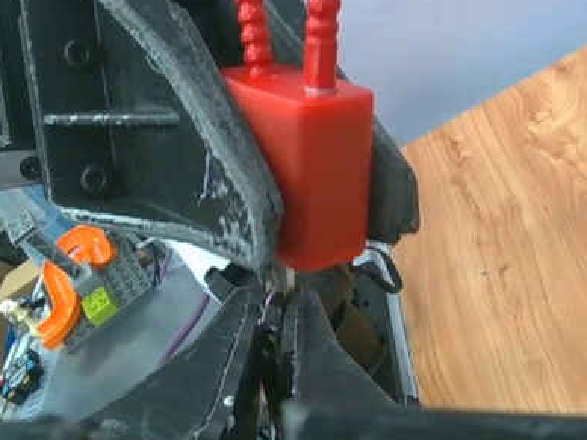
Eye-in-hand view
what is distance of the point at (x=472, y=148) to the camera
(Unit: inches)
About 24.1 inches.

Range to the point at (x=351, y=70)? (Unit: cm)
Its depth is about 69.2 centimetres.

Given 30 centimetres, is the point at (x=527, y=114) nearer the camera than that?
No.

